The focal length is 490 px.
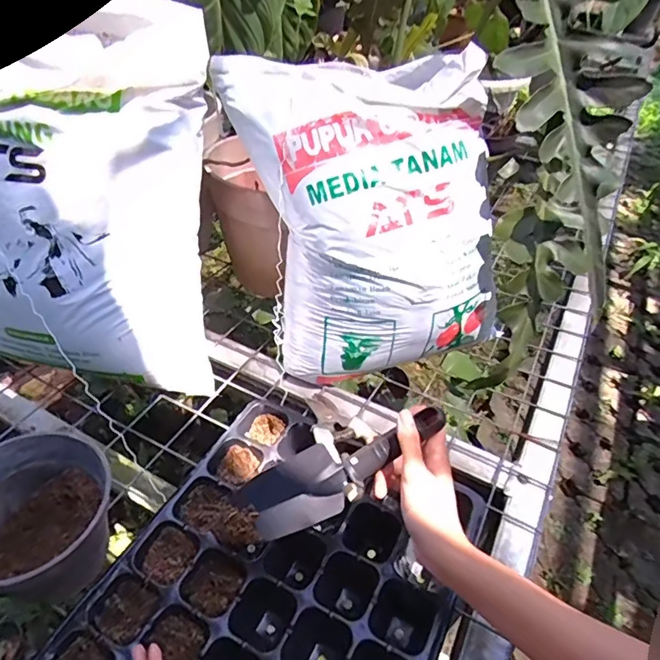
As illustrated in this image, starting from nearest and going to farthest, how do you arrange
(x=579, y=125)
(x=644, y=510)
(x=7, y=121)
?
1. (x=7, y=121)
2. (x=579, y=125)
3. (x=644, y=510)

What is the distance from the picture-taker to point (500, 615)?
35.4cm

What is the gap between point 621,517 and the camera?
4.843 ft

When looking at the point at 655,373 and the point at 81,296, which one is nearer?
the point at 81,296

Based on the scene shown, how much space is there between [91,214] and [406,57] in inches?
31.48

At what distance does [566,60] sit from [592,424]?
1.51 metres

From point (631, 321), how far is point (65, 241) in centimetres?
226.9

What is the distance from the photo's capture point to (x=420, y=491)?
0.38 m

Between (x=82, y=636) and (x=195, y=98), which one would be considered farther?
(x=195, y=98)

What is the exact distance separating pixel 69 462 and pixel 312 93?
1.374ft

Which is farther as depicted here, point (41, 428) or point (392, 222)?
point (41, 428)

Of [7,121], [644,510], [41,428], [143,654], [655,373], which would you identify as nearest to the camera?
[143,654]

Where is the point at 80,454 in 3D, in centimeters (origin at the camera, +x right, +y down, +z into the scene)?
(-21.9, 11.0, 43.0)

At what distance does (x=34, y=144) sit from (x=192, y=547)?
1.299 feet

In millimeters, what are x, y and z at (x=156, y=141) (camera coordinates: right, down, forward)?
(-169, -184, 478)

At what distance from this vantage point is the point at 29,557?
0.41 m

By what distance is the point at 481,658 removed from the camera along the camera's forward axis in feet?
1.31

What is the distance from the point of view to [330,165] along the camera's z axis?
483mm

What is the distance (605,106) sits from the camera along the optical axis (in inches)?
19.26

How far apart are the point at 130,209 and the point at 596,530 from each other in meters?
1.54

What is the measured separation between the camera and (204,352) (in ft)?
2.03

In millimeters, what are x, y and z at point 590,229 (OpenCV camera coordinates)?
(269, -104, 505)

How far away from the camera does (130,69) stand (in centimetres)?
47.4
